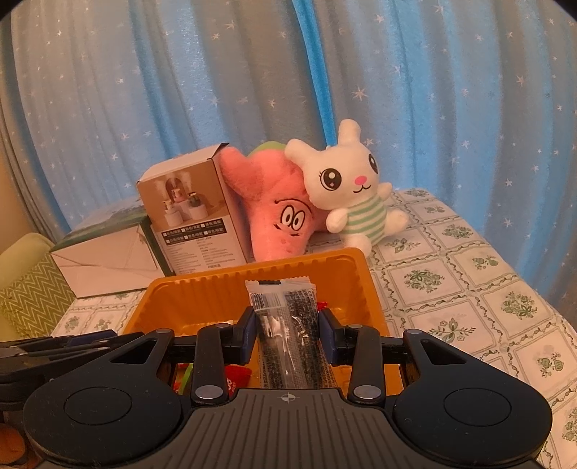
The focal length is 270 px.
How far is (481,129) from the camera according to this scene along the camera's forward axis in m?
0.47

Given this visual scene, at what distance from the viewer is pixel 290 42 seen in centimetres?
40.7

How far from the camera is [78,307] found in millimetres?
431

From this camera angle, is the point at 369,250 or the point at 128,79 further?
the point at 128,79

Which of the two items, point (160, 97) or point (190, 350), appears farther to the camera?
point (160, 97)

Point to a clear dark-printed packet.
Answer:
(289, 332)

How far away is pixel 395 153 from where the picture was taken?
51.5 cm

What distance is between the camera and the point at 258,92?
1.661 feet

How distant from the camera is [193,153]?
40.1 centimetres

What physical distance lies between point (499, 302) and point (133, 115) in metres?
0.91

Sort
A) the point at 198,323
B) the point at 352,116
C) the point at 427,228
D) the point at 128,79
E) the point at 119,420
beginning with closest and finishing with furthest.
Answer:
the point at 119,420 → the point at 198,323 → the point at 427,228 → the point at 352,116 → the point at 128,79

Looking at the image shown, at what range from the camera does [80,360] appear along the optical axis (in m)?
0.11

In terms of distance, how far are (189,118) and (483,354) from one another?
0.74m

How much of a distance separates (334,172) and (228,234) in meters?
0.18

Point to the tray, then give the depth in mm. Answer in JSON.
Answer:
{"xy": [225, 294], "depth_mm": 321}

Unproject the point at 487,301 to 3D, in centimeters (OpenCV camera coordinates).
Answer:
(24.3, 6.3, 25.8)

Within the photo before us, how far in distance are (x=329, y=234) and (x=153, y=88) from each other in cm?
64.1

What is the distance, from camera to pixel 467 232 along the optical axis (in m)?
0.37

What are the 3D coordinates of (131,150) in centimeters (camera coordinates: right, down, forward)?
(-46.8, -29.5, 67.2)
